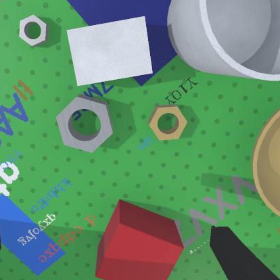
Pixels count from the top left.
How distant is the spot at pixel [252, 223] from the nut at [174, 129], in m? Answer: 0.114 metres
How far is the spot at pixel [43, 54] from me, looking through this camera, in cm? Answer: 24.1 centimetres
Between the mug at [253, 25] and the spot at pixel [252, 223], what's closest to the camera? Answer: the mug at [253, 25]
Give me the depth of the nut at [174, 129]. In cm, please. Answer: 25.4 centimetres
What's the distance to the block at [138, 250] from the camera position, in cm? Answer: 23.9 centimetres
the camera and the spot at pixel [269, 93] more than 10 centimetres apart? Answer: yes
